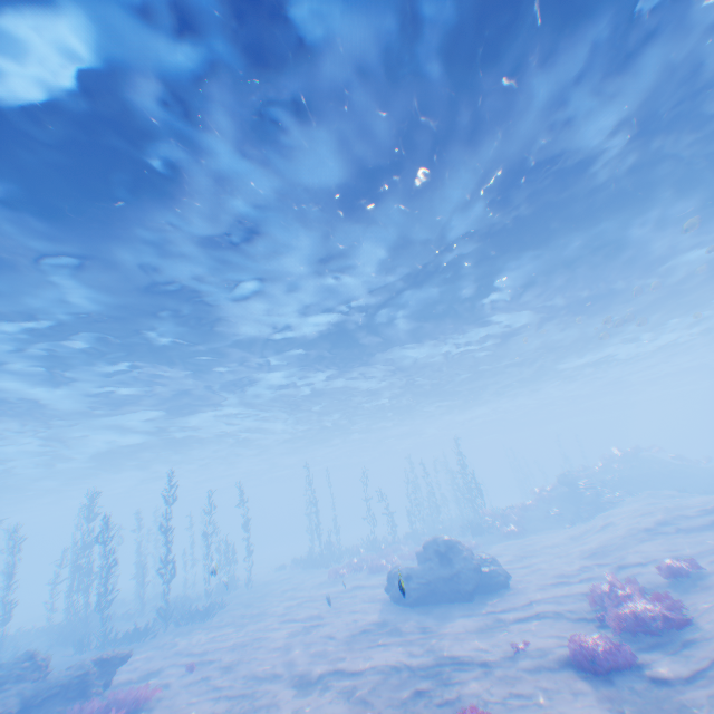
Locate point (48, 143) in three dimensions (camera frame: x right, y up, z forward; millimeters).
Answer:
(-6906, 4783, 7992)

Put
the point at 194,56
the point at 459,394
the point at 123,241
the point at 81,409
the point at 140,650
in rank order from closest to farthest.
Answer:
the point at 194,56 < the point at 123,241 < the point at 140,650 < the point at 81,409 < the point at 459,394

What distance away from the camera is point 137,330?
15.5m

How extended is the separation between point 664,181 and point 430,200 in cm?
890

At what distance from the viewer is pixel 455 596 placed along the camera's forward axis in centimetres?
1398

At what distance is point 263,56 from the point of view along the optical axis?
23.8 ft

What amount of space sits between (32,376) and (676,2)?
26.2 meters

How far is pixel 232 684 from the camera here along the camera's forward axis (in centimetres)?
1047

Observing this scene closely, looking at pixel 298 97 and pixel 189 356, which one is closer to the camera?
pixel 298 97

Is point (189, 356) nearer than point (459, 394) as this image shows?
Yes

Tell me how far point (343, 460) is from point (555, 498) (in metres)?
45.4

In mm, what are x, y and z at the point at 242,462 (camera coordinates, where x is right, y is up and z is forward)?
(-16406, -15126, 51219)

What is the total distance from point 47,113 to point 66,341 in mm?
10784

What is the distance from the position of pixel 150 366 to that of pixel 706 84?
23.6 metres

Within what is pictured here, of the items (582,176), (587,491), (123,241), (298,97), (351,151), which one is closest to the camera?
(298,97)

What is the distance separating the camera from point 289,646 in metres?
12.6

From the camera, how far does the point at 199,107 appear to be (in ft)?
25.9

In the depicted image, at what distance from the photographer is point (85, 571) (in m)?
21.4

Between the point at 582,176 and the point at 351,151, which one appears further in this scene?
the point at 582,176

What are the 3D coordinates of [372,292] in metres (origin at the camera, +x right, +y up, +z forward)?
(0.68, 2.90, 16.16)

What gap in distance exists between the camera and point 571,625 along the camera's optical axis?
9.88 meters

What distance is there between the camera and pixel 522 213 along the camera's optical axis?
43.0 feet

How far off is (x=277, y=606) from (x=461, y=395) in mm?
26085
